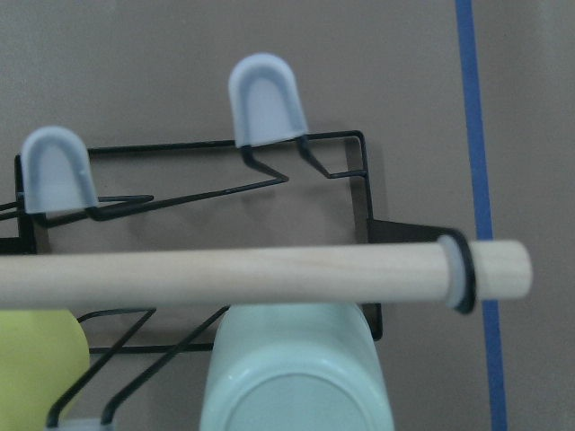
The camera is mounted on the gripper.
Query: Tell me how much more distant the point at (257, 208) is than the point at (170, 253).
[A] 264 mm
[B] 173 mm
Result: B
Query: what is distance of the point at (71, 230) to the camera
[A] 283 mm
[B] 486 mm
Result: A
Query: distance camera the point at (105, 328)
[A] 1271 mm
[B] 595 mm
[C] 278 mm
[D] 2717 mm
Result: C
